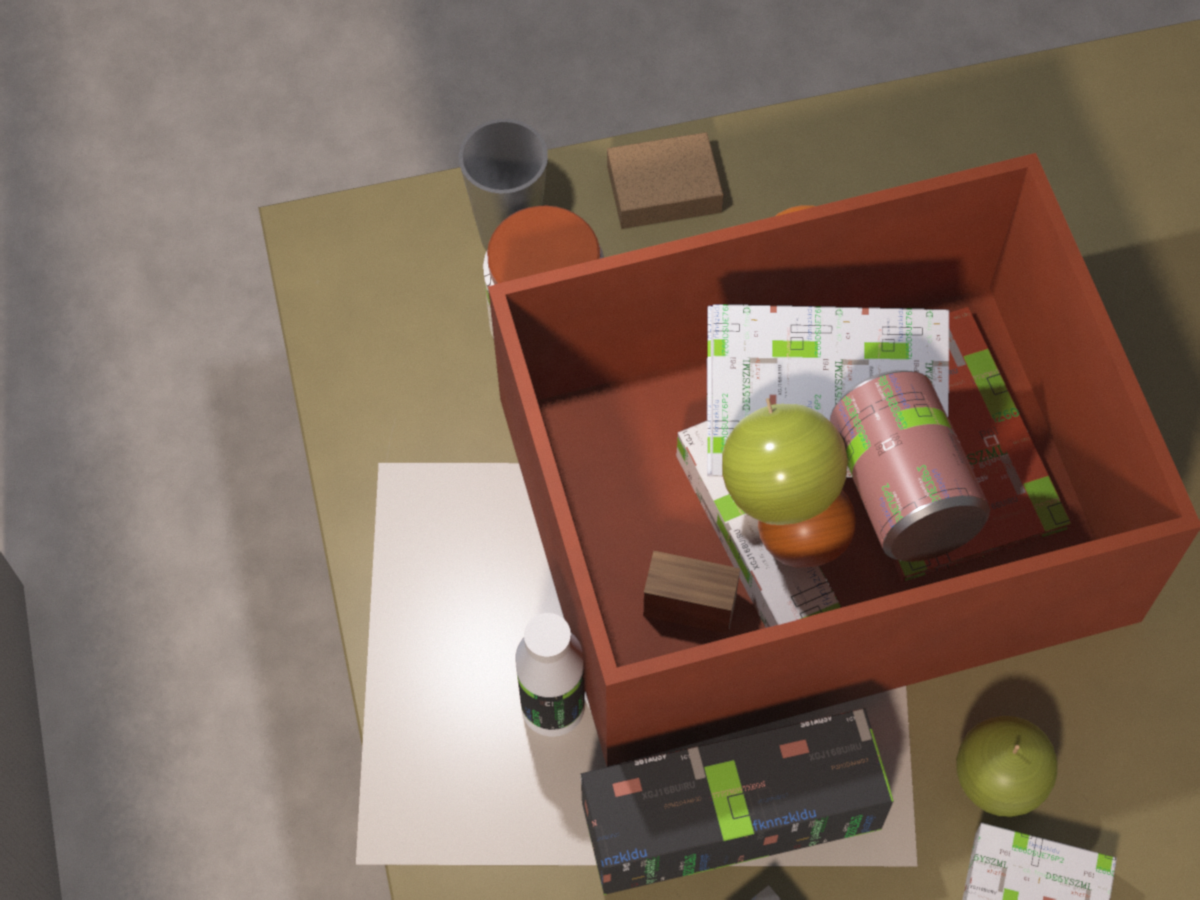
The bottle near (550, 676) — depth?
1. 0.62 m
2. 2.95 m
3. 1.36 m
3
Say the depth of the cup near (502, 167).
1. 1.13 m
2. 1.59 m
2
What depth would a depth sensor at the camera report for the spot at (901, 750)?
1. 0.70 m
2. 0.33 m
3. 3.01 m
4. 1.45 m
4
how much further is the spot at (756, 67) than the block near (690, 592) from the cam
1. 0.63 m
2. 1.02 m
2
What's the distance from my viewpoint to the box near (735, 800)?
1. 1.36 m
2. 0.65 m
1
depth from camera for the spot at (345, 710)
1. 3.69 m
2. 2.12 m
2
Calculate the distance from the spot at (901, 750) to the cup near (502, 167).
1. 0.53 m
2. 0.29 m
1
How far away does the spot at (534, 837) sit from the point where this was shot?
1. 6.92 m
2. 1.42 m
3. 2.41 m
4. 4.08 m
2
